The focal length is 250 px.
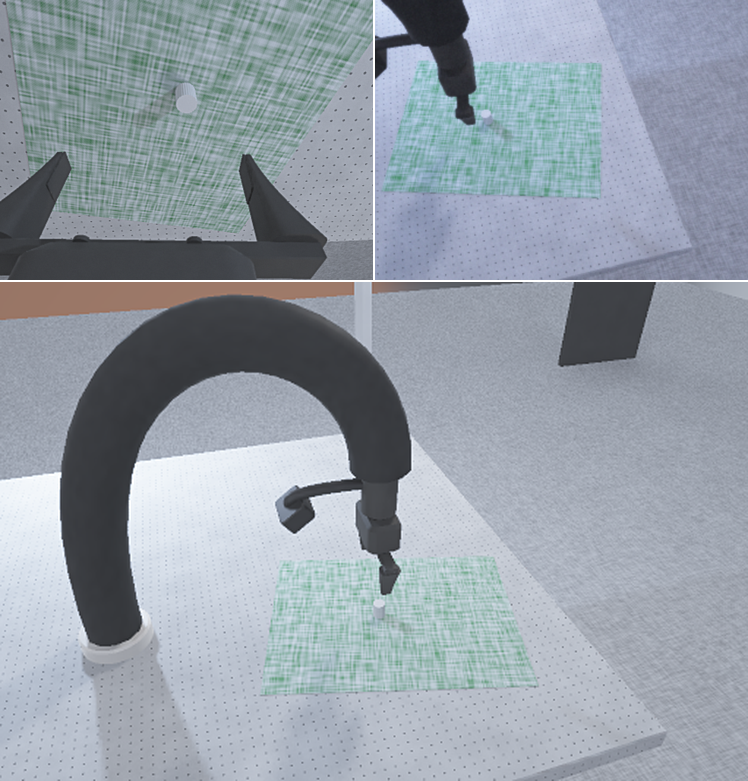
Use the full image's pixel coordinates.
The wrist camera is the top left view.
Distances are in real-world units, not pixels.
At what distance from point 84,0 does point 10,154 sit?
17.0cm

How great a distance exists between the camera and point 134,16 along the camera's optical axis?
0.174m

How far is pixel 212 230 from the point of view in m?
0.342

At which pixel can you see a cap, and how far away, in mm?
[185, 97], 192 mm

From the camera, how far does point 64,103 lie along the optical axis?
21.2cm

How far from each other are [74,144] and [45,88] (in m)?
0.059

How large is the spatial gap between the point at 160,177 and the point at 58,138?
11.0cm

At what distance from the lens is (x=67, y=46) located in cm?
18.4

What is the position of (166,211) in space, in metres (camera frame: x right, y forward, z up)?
(-0.025, 0.310, -0.088)

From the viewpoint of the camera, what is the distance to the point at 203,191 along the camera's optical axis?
0.291 metres

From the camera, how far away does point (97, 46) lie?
185 mm

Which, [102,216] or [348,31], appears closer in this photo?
[348,31]

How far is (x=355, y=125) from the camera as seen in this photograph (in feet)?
0.806

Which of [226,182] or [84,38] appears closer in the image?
[84,38]

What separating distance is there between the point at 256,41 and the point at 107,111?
135 mm

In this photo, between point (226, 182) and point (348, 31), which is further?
point (226, 182)

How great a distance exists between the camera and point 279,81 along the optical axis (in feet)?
0.694

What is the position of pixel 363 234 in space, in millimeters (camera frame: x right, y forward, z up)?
(255, 369, -137)
